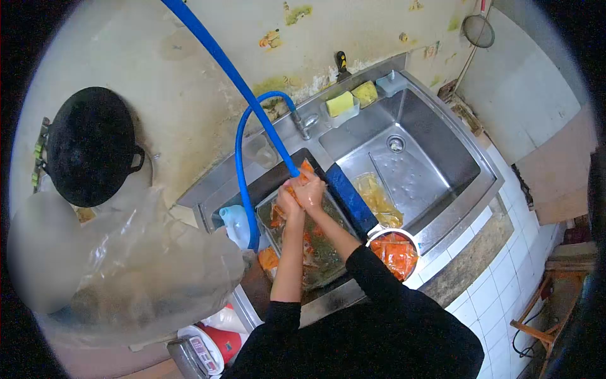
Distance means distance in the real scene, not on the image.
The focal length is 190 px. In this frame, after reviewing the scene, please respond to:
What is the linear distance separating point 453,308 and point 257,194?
163.1cm

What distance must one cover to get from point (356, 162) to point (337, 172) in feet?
1.158

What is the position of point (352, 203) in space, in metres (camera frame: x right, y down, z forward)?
(0.151, 0.023, 0.627)

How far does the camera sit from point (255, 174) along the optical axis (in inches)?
28.06

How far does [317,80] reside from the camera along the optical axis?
23.04 inches

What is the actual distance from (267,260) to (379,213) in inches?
23.41

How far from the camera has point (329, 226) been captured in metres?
0.463

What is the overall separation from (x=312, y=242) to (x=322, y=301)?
26.4 centimetres

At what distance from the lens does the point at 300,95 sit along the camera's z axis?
2.017ft

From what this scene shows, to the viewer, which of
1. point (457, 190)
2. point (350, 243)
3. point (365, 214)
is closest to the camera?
point (350, 243)

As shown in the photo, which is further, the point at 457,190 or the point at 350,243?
the point at 457,190

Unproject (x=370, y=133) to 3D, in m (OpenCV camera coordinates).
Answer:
(0.363, -0.355, 1.015)

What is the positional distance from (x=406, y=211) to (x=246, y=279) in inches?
30.73

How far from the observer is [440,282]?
110.6cm

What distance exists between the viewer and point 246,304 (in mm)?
631

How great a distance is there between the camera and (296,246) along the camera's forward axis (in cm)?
44.9

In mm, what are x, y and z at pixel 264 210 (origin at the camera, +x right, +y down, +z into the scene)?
(-191, 66, 859)

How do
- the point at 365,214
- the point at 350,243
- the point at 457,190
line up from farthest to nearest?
the point at 457,190
the point at 365,214
the point at 350,243

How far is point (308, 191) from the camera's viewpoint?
20.05 inches

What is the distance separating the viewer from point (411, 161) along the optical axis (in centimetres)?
91.1

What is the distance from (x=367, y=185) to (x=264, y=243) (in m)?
0.571

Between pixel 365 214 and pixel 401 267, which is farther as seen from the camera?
pixel 365 214
